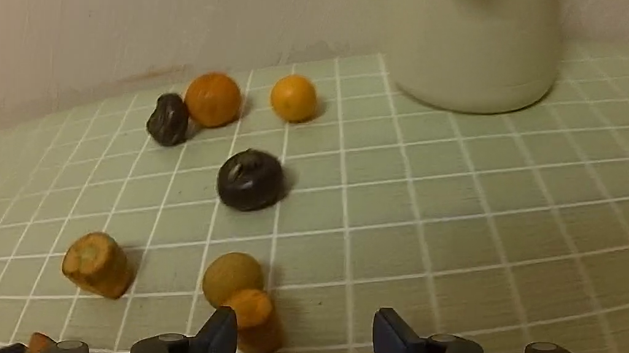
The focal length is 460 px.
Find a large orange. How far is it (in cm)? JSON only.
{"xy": [211, 95], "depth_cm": 32.5}
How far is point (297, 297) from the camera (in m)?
0.215
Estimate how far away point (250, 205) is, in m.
0.259
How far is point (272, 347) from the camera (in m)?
0.191
